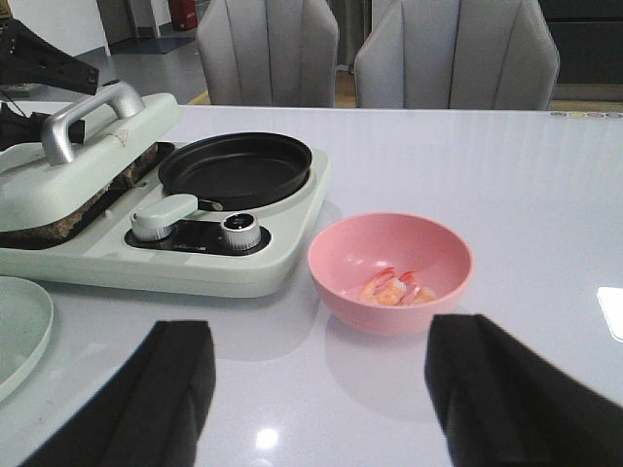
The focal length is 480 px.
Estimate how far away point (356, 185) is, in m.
0.631
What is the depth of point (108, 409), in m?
0.075
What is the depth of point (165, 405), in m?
0.076
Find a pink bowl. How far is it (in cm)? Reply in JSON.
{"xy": [364, 243], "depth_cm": 43.9}
